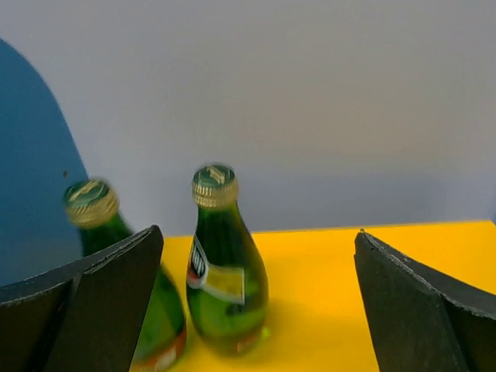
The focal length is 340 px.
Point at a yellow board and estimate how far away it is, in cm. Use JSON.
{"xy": [315, 357], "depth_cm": 30.7}
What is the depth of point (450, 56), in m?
0.381
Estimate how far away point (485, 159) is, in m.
0.471
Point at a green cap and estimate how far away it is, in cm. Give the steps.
Location: (215, 182)
Opposite edges: (192, 186), (238, 186)
Size in pixels = 238 − 192 = 46 px
Real size ≈ 2.7 cm
Distance from the camera = focal length × real size / size in pixels = 340 × 2.7 / 46 = 20.0 cm
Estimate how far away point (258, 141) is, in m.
0.450
